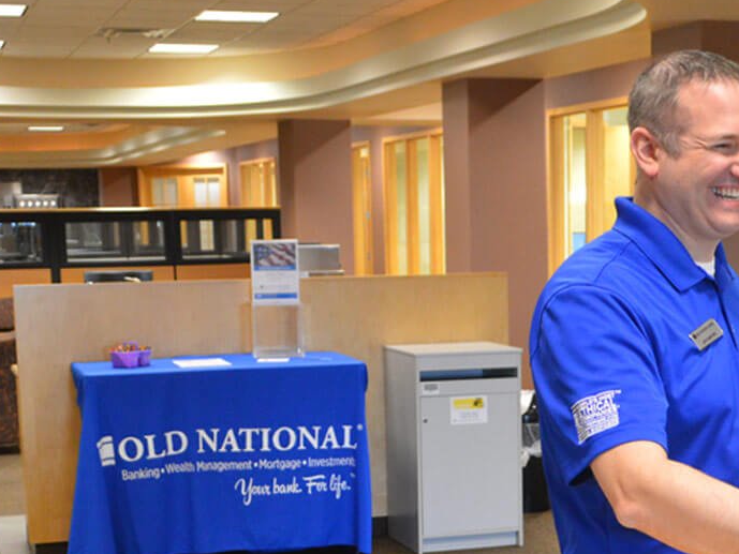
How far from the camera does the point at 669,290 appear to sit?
1920 mm

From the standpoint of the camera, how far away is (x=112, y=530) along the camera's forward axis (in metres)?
5.97

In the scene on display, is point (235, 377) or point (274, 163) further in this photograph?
point (274, 163)

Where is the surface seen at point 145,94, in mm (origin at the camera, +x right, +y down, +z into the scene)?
(-2344, -1916, 14339)

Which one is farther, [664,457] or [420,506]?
[420,506]

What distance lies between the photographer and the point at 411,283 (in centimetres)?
686

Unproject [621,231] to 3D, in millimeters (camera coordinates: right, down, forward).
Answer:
(386, -69, 1979)

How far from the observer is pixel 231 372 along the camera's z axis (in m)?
6.07

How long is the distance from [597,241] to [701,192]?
19 centimetres

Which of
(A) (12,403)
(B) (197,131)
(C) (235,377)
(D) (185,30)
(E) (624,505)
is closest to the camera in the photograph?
(E) (624,505)

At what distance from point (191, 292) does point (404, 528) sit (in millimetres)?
1600

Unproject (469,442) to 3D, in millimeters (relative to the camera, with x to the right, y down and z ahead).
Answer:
(488, 804, 6311)

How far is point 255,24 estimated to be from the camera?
37.9 feet

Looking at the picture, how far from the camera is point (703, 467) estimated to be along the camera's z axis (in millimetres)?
1877

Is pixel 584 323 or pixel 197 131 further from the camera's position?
pixel 197 131

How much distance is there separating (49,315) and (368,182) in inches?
456

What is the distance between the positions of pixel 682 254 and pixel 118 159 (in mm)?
23160

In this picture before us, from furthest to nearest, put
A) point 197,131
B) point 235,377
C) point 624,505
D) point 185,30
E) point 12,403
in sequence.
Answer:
point 197,131, point 185,30, point 12,403, point 235,377, point 624,505

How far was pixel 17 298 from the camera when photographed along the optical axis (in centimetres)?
642

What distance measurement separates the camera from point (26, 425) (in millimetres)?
6335

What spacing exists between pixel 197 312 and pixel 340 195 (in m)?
8.94

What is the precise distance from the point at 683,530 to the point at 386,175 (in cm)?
1559

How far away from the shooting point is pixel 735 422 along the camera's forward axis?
1.88 meters
